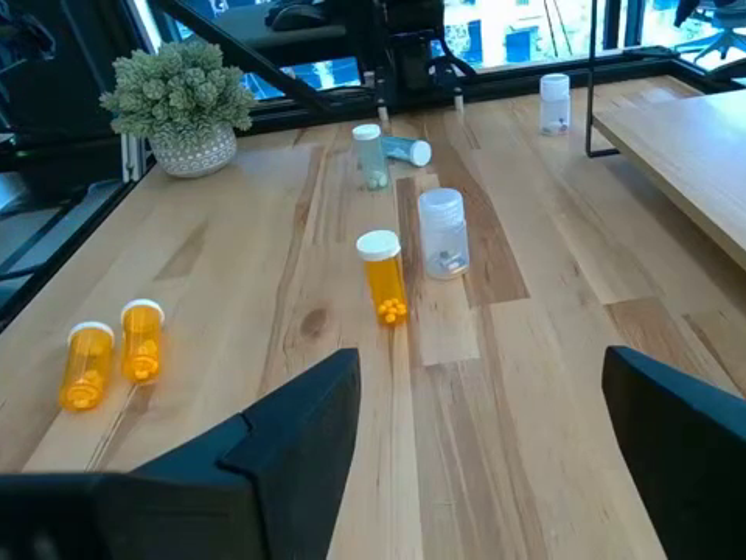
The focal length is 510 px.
- If the white cap near (378, 246) and the orange bottle near (92, 335) got mixed up and traded places, where would the orange bottle near (92, 335) sit relative to the white cap near (378, 246) afterward, left or right? Answer in JSON.
- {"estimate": "right"}
- If the white cap near (378, 246) were turned to face the orange bottle near (92, 335), would it be facing to the right or left in the photo? Answer in JSON.
- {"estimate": "left"}
